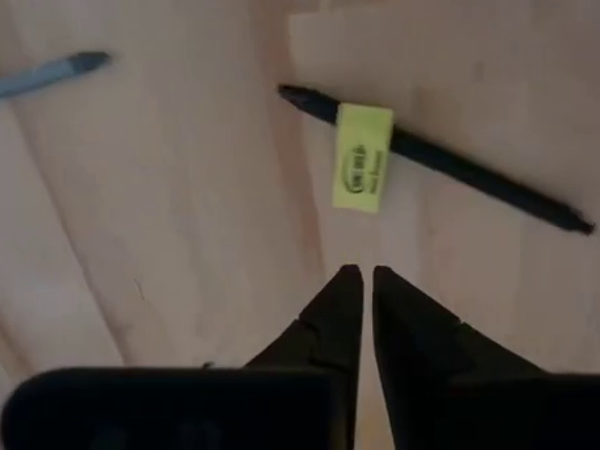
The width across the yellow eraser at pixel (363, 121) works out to 2.1 cm.
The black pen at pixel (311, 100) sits 17.8 cm from the camera.
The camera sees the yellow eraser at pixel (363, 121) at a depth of 17.2 cm.
